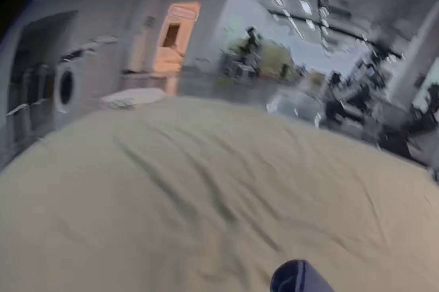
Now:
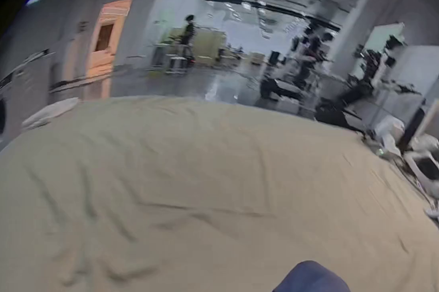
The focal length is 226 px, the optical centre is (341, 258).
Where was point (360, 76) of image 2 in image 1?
[424, 109]
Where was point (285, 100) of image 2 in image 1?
[349, 123]
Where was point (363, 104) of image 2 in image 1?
[426, 137]
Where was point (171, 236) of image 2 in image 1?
[313, 253]
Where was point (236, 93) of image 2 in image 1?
[297, 108]
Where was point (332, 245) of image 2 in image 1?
[431, 278]
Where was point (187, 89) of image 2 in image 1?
[253, 99]
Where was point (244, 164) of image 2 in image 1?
[353, 194]
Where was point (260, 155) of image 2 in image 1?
[363, 187]
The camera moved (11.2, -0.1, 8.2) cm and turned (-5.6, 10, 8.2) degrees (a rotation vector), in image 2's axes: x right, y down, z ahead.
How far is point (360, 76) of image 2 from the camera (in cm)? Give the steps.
Match in image 1: (424, 109)
Lens distortion: too large to triangulate
Depth by eye ≈ 222.8 cm
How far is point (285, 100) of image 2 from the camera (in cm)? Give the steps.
Match in image 1: (349, 123)
Lens distortion: too large to triangulate
Depth by eye ≈ 278.2 cm
